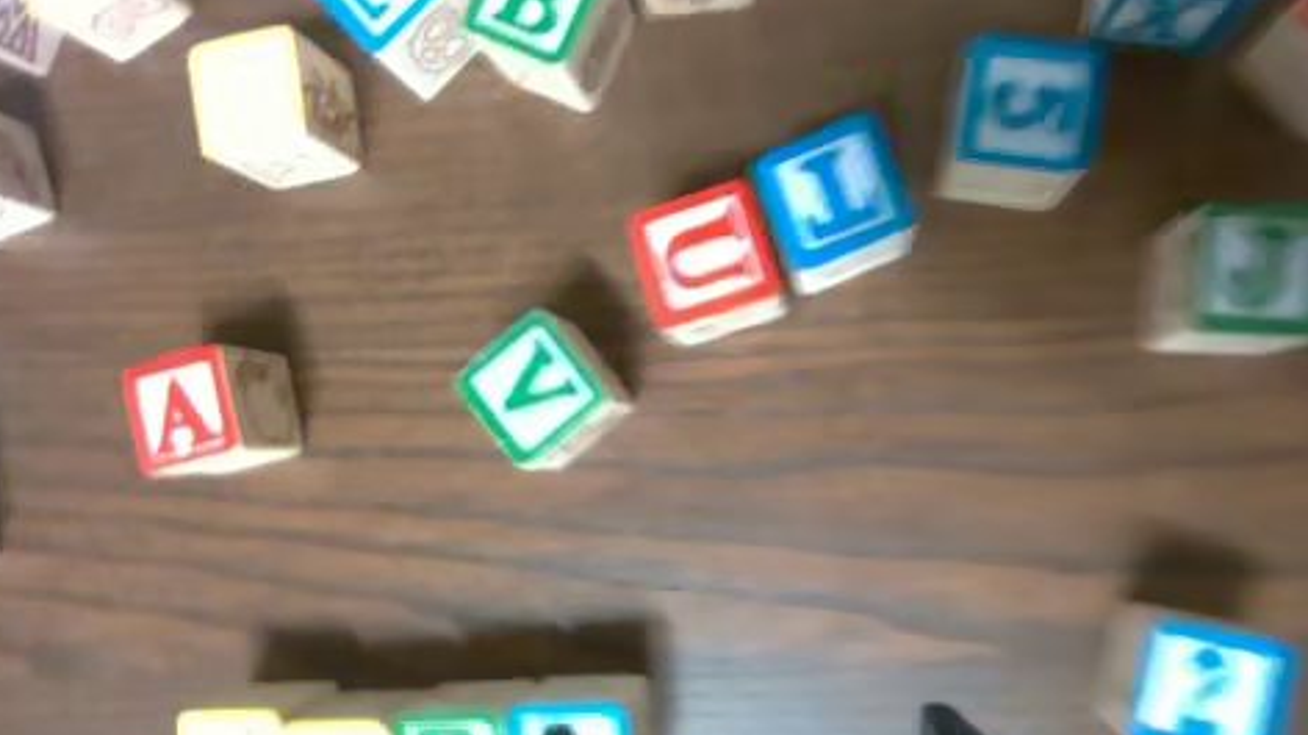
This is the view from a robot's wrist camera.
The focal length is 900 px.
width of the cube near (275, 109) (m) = 0.040
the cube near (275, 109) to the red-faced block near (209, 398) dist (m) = 0.077
